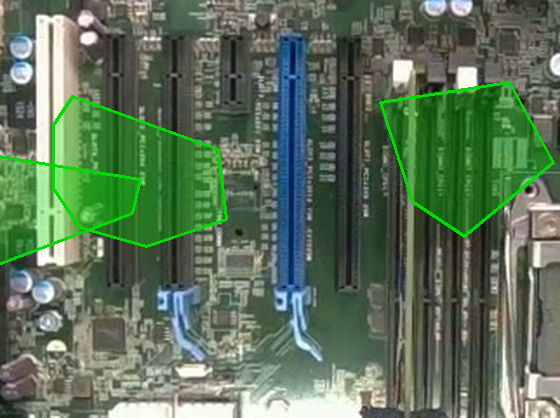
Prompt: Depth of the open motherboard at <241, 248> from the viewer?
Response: 25 cm

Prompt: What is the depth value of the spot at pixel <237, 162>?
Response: 25 cm

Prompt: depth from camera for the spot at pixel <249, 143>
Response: 25 cm

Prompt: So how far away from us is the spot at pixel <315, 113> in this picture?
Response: 25 cm

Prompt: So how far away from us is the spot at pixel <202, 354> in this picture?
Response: 24 cm

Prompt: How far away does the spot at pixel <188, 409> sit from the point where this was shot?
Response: 25 cm

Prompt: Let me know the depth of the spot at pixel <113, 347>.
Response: 26 cm

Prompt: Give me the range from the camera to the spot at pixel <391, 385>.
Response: 25 cm

